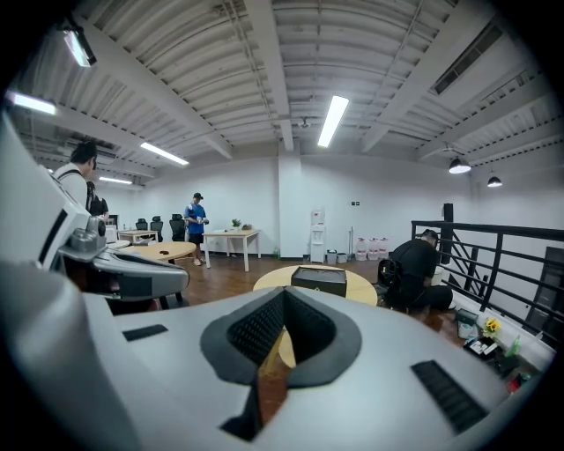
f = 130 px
(1) Looking at this photo, would you say the surface at <338, 194> is nearer to the camera than the surface at <347, 122>? Write 1 for yes and 0 for no.
Solution: 0
(2) depth from camera for the surface at <362, 218>
Answer in metres.
Solution: 2.91 m
(3) Now find how far the surface at <362, 218> is from the surface at <338, 194>. Answer in metres.
Solution: 0.83 m
(4) depth of the surface at <159, 203>
Answer in metres.
Solution: 3.65 m
(5) How far from the surface at <159, 203> is the surface at <262, 211>, in metres?
Solution: 3.83 m
(6) Find the distance between the surface at <376, 208> and the surface at <347, 122>. Answer in metres.
Solution: 2.04 m
